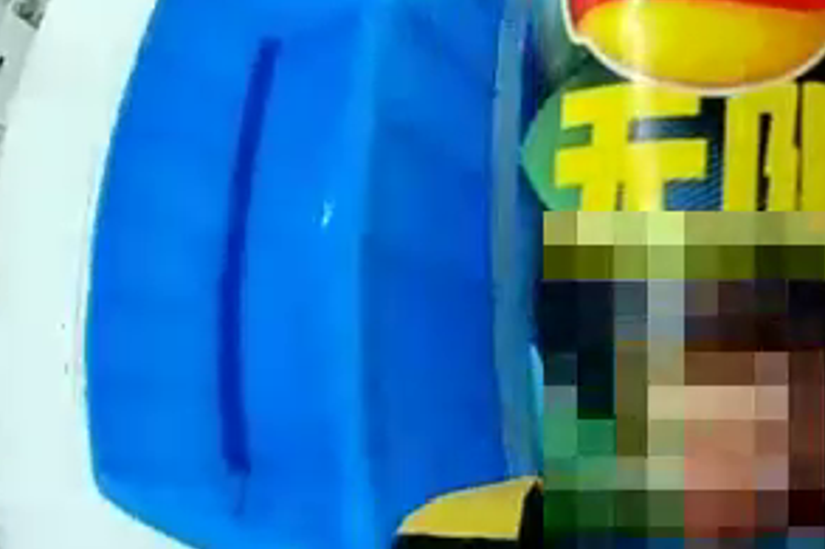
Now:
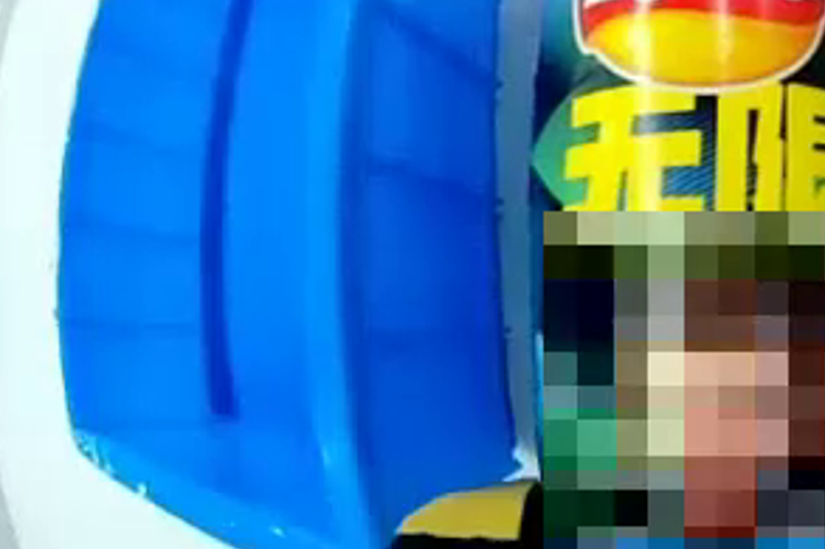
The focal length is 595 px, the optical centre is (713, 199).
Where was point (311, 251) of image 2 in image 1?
[340, 313]
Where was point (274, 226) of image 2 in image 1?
[292, 300]
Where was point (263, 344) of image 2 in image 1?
[279, 405]
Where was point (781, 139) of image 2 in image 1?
moved
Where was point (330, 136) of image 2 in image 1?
[357, 222]
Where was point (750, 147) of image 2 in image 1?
moved
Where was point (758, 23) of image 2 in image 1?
moved
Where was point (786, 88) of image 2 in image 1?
moved
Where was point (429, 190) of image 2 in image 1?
[435, 270]
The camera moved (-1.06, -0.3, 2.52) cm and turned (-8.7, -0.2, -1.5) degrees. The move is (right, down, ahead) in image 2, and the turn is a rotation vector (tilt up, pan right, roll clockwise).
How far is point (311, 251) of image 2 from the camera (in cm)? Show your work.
In image 1: (340, 313)
Lens distortion: too large to triangulate
Depth by eye ≈ 8.5 cm
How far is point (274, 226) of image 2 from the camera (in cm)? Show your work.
In image 1: (292, 300)
Lens distortion: too large to triangulate
Depth by eye ≈ 17.2 cm
